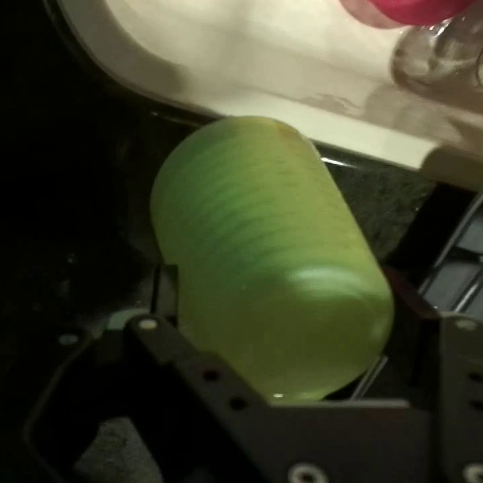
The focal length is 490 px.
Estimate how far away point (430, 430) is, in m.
0.088
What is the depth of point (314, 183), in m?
0.157
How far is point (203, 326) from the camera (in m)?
0.142
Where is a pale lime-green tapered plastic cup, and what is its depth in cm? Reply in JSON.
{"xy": [286, 297], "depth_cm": 13.0}
